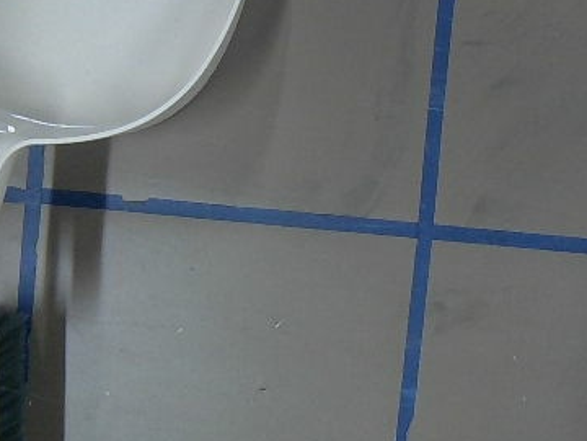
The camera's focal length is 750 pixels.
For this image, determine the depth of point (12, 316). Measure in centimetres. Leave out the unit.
49.6
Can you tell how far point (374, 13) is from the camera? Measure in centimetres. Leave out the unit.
46.9
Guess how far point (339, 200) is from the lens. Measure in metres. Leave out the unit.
0.475
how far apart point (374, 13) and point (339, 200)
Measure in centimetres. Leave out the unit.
11.8
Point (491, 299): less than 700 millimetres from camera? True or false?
true
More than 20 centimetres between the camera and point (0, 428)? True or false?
true
